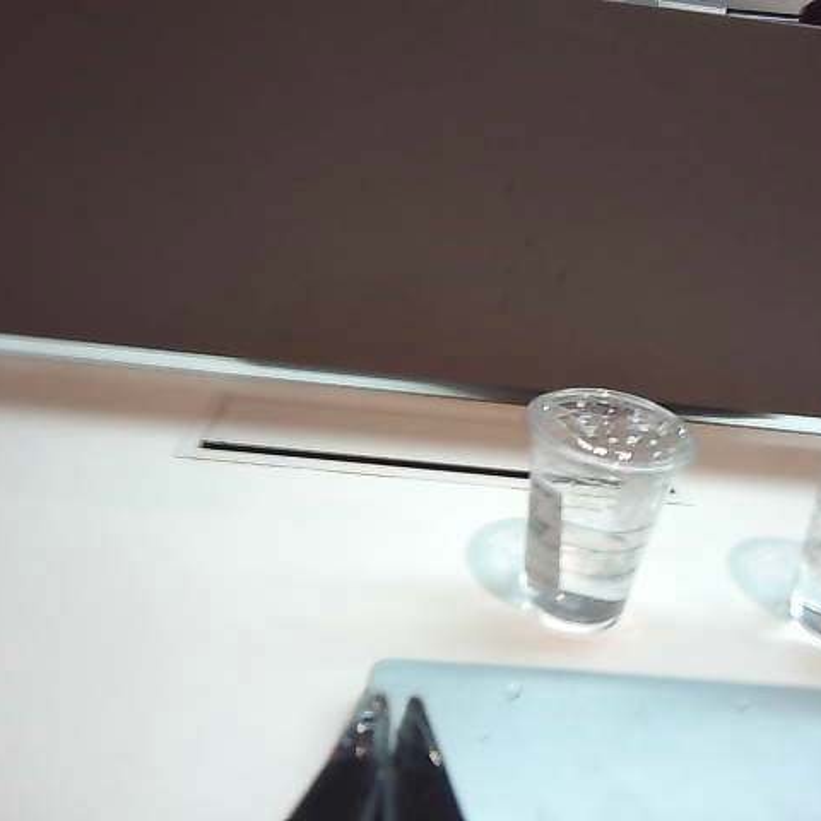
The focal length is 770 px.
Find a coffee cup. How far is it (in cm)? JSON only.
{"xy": [602, 507], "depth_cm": 41.7}
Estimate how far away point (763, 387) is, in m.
0.75
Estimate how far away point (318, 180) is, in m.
0.65
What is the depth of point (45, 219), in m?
0.66
